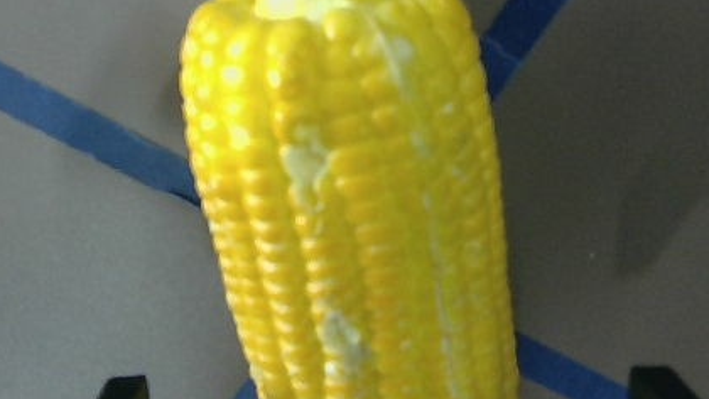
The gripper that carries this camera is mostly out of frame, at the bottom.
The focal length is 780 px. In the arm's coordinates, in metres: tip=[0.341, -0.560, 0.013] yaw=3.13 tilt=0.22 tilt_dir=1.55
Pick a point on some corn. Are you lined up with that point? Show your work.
Corn: pixel (341, 142)
Spot straight below the gripper: (382, 389)
Gap right in the picture ≈ -0.009 m
Gap up in the picture ≈ 0.065 m
Picture right, in the arm's axes = (cos(yaw), sin(yaw)) = (cos(3.13), sin(3.13)) = (-1.000, 0.012)
Picture up, in the arm's axes = (-sin(yaw), cos(yaw)) = (-0.012, -1.000)
Move = gap right × picture right + gap up × picture up = -0.009 × (-1.000, 0.012) + 0.065 × (-0.012, -1.000) = (0.008, -0.065) m
Target = tip + move = (0.341, -0.560) + (0.008, -0.065) = (0.349, -0.625) m
Length of the move = √(0.008² + (-0.065)²) = 0.065 m
Lined up (within 0.02 m)? 0.065 ≥ 0.02, so no
